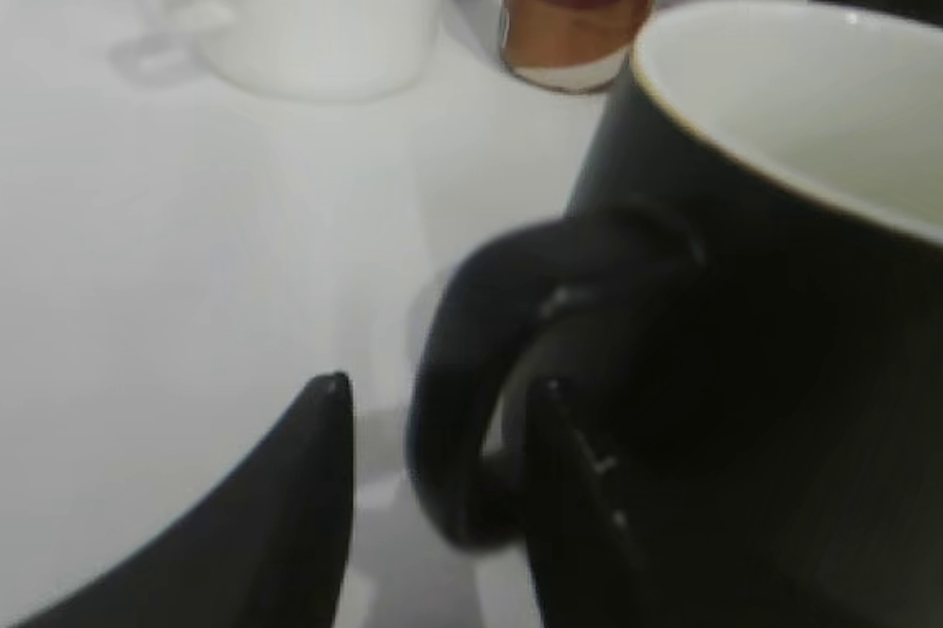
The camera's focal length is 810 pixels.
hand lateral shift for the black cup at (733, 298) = Right by 3.5 cm
